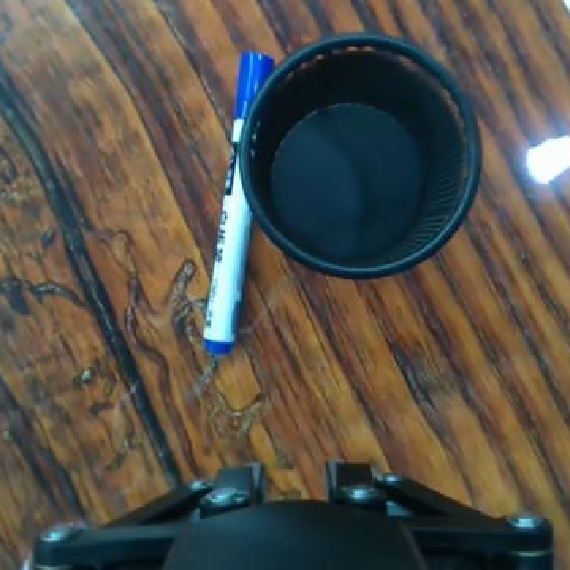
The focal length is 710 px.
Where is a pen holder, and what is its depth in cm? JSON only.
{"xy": [358, 135], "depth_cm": 35.7}
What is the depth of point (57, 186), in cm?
36.2
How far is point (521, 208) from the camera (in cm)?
36.1
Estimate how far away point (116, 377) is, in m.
0.36
